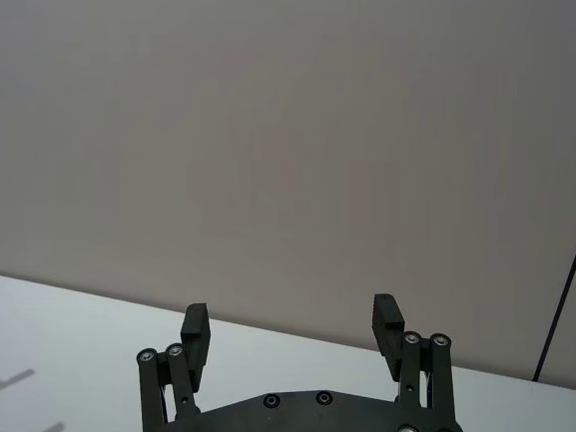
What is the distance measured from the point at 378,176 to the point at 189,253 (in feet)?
0.77

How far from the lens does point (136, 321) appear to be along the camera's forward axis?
472 mm

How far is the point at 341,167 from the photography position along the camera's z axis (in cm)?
36.8

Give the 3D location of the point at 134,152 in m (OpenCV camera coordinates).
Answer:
(-0.164, -0.069, 0.415)

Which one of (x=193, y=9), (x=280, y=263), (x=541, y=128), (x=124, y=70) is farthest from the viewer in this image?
(x=280, y=263)

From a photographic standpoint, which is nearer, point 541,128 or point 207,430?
point 207,430

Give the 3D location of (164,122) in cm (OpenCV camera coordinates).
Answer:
(-12.5, -9.5, 39.1)

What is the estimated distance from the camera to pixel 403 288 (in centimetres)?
40.8

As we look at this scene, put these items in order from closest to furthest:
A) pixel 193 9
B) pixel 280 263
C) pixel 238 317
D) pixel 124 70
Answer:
1. pixel 193 9
2. pixel 124 70
3. pixel 280 263
4. pixel 238 317

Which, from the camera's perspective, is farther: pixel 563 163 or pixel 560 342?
pixel 560 342

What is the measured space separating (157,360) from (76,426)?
287 millimetres

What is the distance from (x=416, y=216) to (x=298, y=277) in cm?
14.3

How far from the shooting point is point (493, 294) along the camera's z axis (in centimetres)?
38.6

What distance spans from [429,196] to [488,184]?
4.9cm

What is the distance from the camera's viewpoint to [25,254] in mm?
528

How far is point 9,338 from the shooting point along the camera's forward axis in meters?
0.44

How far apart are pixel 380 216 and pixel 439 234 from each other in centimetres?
5.7

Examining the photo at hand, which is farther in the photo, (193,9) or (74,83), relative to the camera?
(74,83)

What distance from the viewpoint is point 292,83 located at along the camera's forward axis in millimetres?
345

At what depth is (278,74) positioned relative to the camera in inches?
13.58

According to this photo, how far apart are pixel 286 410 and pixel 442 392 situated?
0.05 m

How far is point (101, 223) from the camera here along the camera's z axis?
47.2 cm

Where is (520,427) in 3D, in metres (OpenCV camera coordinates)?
(0.212, 0.193, 0.363)
